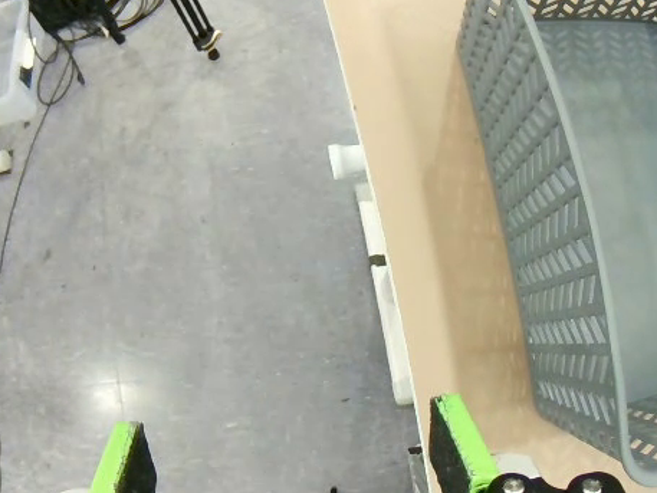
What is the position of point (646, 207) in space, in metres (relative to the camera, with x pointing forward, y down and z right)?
(0.321, -0.029, 0.225)

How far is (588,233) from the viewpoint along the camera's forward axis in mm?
198

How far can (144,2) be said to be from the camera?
136.7 centimetres

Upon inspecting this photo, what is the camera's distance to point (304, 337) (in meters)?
1.171

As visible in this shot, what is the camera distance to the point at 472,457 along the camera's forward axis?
107mm

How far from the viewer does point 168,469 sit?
112.1 cm

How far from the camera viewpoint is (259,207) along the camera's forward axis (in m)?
1.233

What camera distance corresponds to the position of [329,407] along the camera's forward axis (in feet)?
3.734

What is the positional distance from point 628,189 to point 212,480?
1097mm

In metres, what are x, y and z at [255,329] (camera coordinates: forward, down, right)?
(1.177, 0.191, -0.168)

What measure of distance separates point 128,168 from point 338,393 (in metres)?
0.768

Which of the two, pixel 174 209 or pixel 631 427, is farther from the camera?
pixel 174 209

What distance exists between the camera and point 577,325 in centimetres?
22.2

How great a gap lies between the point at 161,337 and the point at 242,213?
35.4 centimetres

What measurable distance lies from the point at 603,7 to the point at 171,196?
43.12 inches

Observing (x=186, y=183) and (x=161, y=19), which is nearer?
(x=186, y=183)

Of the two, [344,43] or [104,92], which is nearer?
[344,43]

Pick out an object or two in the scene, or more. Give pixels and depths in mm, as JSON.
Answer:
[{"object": "glossy floor", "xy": [201, 246], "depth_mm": 1219}]
